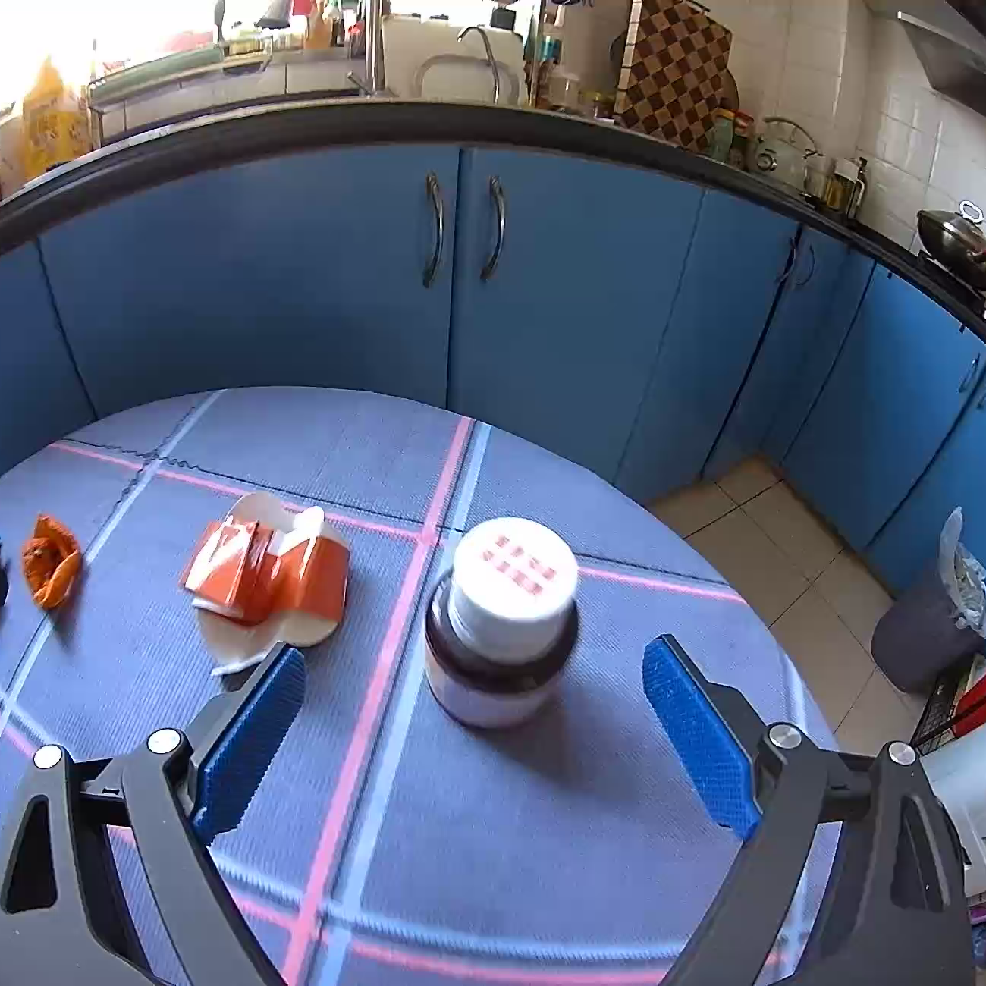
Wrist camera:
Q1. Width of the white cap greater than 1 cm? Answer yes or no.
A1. yes

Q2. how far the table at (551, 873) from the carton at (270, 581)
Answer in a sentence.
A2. Going straight from the table to the carton covers 13.6 cm.

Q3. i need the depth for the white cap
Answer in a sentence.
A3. The white cap is at a depth of 10.4 cm.

